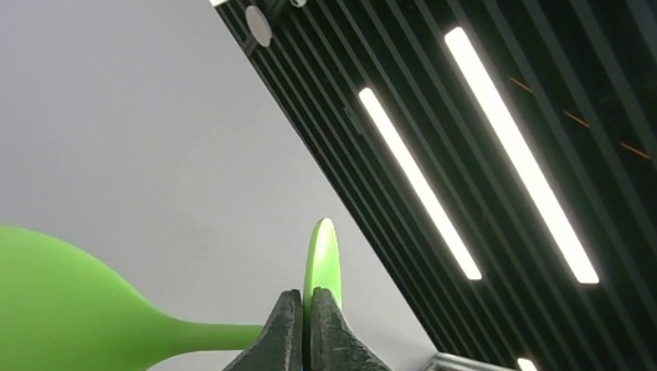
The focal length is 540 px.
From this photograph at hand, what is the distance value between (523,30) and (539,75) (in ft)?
0.523

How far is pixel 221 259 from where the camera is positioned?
917 millimetres

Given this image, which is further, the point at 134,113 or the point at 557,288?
the point at 557,288

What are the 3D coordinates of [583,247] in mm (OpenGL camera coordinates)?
(987, -244, -2082)

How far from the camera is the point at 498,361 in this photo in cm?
291.3

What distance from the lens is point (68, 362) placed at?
0.156m

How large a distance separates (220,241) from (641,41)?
1.417m

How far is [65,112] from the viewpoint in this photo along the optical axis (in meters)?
0.861

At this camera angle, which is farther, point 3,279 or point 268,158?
point 268,158

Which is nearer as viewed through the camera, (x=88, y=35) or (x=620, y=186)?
(x=88, y=35)

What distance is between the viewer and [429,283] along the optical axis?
3.099 metres

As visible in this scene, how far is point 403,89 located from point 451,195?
556mm

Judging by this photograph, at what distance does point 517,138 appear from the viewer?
6.778 feet

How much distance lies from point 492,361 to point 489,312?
14.45 inches

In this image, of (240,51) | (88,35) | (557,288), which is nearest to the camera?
(88,35)

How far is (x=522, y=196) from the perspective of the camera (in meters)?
2.249

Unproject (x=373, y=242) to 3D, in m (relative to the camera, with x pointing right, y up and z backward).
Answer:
(0.265, -0.347, -3.206)

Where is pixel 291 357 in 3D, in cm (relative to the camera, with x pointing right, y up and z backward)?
(-0.7, -3.1, -9.3)

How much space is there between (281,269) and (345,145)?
2.136 m

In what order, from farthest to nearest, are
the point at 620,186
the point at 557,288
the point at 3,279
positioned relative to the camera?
the point at 557,288 > the point at 620,186 > the point at 3,279

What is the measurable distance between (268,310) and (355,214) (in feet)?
7.558

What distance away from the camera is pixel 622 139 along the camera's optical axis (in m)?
1.781

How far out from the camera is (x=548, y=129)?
6.552 ft
